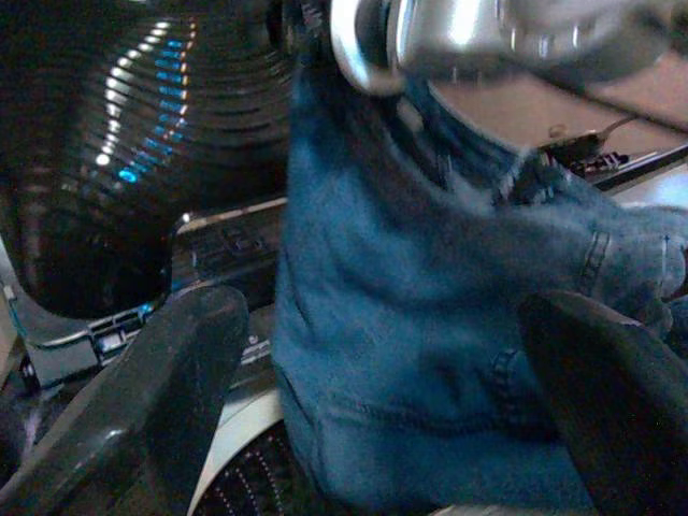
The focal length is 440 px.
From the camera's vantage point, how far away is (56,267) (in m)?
0.40

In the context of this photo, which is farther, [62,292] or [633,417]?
[62,292]

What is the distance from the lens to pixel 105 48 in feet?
1.49

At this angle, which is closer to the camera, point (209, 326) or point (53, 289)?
point (209, 326)

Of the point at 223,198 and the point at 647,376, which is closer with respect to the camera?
the point at 647,376

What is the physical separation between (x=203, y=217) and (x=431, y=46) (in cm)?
36.6

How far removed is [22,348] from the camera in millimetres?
385

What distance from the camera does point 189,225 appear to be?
0.48m

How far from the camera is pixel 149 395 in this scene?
0.06m

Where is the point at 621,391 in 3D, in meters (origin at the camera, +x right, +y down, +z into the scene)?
(0.043, 0.021, 0.068)

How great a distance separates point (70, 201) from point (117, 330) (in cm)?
13.3

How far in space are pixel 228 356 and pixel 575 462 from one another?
0.07m

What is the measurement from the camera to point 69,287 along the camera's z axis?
0.41 m

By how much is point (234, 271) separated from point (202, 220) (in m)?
0.07

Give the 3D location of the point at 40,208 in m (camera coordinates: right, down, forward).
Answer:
(-0.286, -0.047, 0.404)

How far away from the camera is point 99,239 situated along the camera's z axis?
43.0cm

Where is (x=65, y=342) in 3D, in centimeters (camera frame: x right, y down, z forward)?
(-25.8, 7.7, 39.7)

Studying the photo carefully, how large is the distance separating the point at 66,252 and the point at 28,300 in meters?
0.05

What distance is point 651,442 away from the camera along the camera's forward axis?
0.207 feet

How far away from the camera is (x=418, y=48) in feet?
0.59

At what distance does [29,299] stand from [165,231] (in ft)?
0.45

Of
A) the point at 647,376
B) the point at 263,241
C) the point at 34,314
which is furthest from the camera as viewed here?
the point at 263,241

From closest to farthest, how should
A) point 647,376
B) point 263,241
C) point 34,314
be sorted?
point 647,376
point 34,314
point 263,241
